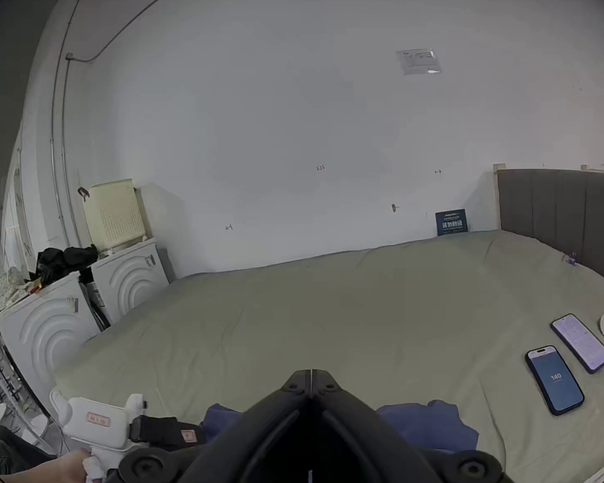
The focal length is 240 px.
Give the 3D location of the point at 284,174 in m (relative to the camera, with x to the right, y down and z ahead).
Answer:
(-0.100, -0.372, 1.281)

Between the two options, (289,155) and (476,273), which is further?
(289,155)

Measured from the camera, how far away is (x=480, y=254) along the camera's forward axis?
715 millimetres

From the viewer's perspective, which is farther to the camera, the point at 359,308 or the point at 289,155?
the point at 289,155

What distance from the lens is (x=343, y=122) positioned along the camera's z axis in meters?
1.139

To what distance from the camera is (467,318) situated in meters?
0.430

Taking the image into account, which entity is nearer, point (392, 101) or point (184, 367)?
point (184, 367)

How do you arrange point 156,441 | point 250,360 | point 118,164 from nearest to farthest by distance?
point 156,441 → point 250,360 → point 118,164

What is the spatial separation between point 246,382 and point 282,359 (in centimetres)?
9.6

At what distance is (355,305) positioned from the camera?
64.3cm

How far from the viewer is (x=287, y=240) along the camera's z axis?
4.486 feet

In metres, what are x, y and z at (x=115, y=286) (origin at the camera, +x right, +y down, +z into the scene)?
(-1.110, 0.232, 1.112)

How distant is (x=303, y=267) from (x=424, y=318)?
714mm

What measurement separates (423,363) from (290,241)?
1.073 metres

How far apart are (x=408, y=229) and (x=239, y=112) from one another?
1.160 m

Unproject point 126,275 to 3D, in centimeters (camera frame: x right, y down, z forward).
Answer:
(-109.5, 17.6, 121.0)

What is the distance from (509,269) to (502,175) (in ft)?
2.069

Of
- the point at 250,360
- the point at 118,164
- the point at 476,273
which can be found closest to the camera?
the point at 250,360

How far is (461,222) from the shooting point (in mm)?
1093

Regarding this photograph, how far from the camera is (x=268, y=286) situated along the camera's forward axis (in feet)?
3.177

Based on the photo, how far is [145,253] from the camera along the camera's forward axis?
140.4cm

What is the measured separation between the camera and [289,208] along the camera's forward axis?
4.334ft

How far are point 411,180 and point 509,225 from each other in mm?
555
